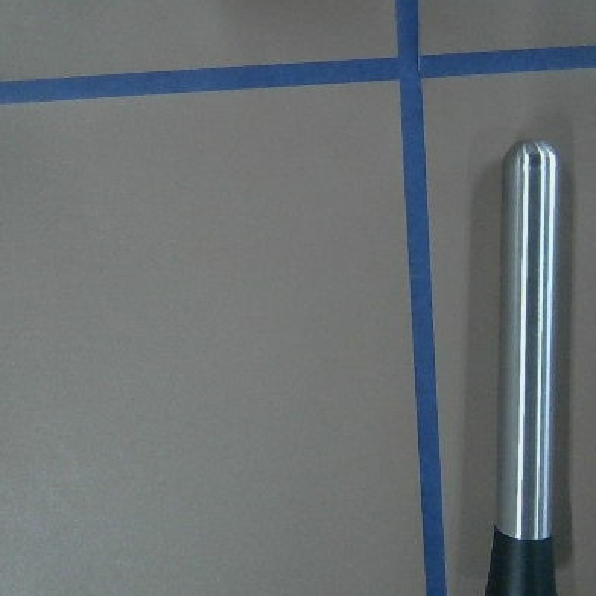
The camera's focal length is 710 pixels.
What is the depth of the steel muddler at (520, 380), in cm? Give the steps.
True size: about 2.5 cm
Edge pixels: (500, 380), (557, 381)
Size in pixels = sqrt((557 - 500)^2 + (381 - 380)^2) = 57 px
Distance = focal length * true size / size in pixels = 710 * 2.5 / 57 = 31.1 cm
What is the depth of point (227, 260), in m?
0.324
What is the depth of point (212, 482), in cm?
33.4
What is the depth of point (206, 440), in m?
0.332
